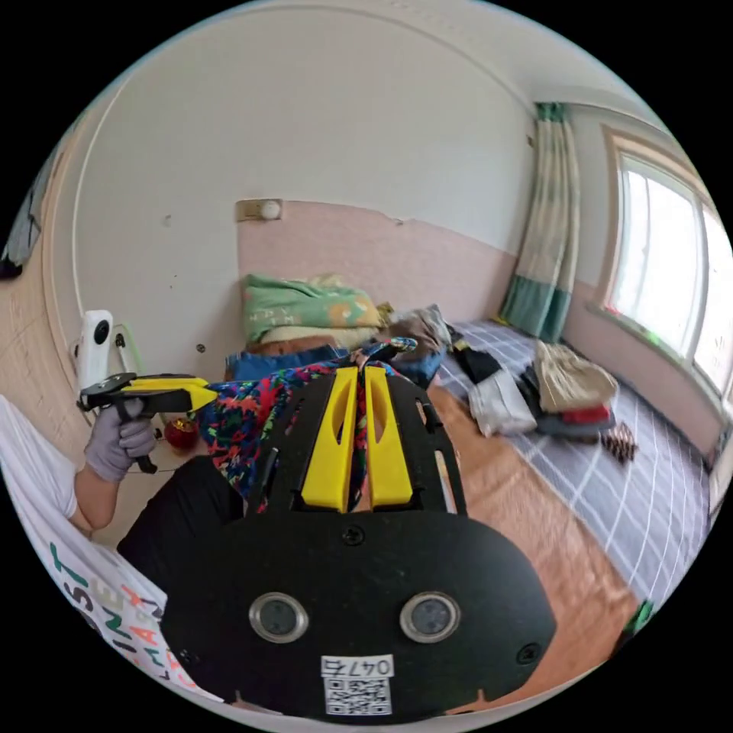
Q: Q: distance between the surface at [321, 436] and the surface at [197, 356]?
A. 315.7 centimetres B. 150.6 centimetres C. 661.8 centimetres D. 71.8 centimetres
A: B. 150.6 centimetres
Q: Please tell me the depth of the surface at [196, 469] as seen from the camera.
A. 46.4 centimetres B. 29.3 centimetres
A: A. 46.4 centimetres
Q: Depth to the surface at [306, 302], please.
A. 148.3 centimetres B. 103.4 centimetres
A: B. 103.4 centimetres
